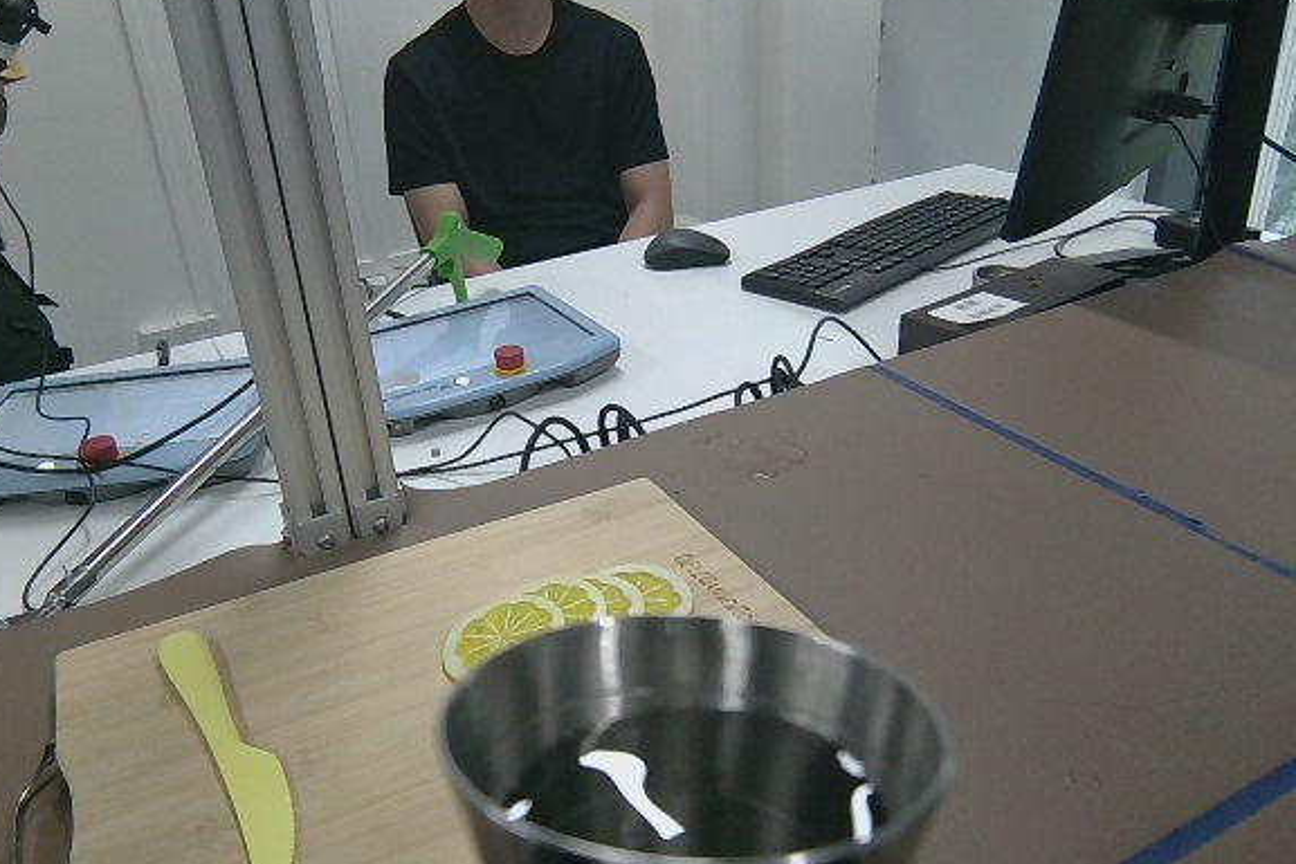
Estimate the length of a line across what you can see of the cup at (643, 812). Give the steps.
Real span ≈ 4.2 cm
Endpoints: (466, 812), (931, 812)
Span in the image = 931 - 466 = 465 px
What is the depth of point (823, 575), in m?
0.547
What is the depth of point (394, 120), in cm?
168.1
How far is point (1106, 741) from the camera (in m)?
0.432
